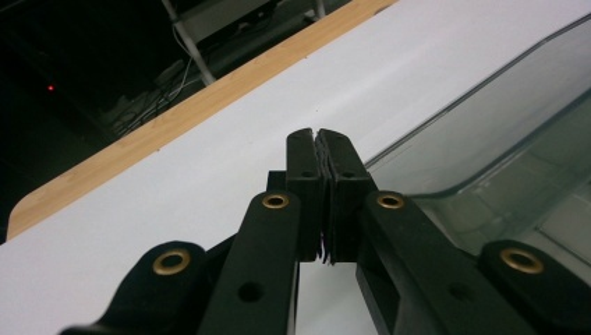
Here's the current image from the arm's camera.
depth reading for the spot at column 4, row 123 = 100 cm.
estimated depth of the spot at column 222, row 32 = 195 cm.
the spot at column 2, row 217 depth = 101 cm.
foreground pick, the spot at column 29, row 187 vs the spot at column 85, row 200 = The spot at column 85, row 200.
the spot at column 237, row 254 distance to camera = 6 cm.
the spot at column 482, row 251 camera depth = 6 cm.
